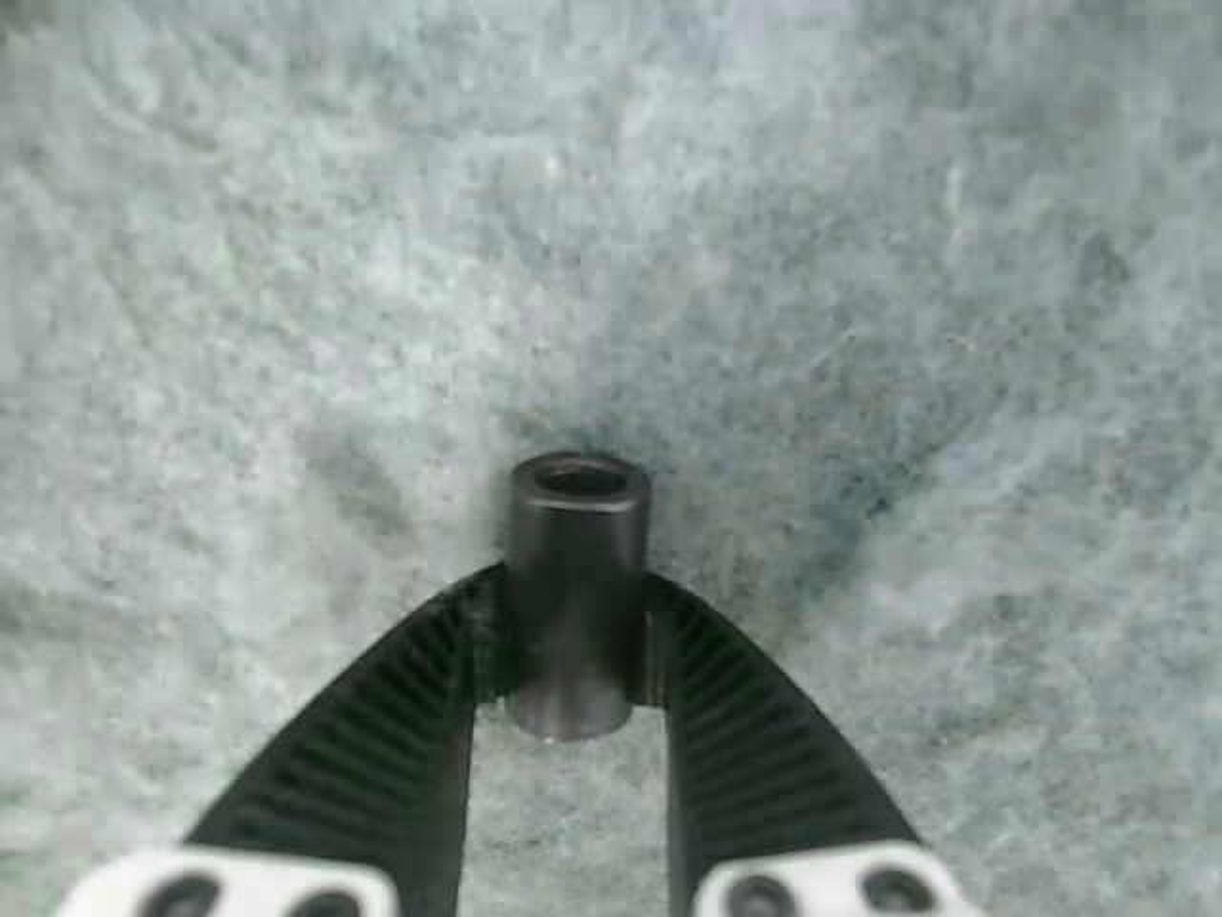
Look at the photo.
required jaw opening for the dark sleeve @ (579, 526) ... 1.7 cm.
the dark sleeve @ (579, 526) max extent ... 3.8 cm.
